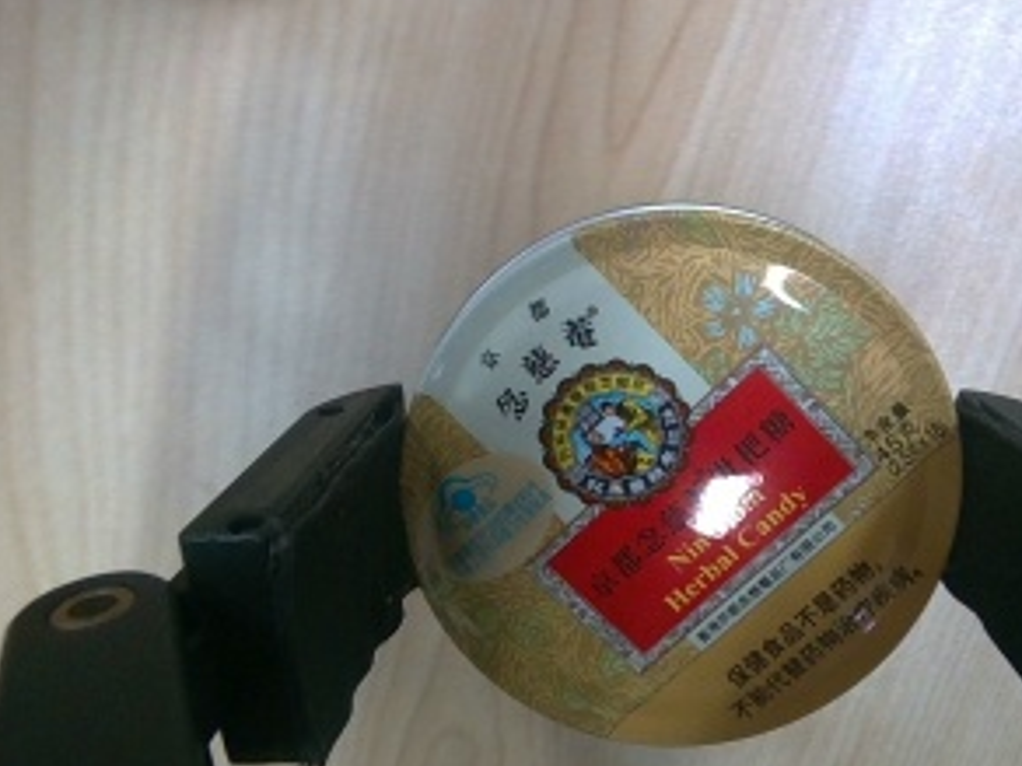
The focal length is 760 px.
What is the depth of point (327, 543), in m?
0.07
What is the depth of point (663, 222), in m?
0.08
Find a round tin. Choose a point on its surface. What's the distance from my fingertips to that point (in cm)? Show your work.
Where the fingertips would meet: pixel (670, 463), depth ≈ 11.4 cm
Round tin: pixel (684, 452), depth ≈ 8.5 cm
Ahead = object depth − fingertip depth = 8.5 − 11.4 = -2.9 cm
Right of the fingertips ≈ -0.1 cm
Down from the fingertips ≈ -0.3 cm
Straight-line distance = √(ahead² + right² + down²) = √((-2.9)² + (-0.1)² + (-0.3)²) = 2.9 cm
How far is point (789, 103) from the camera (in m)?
0.13
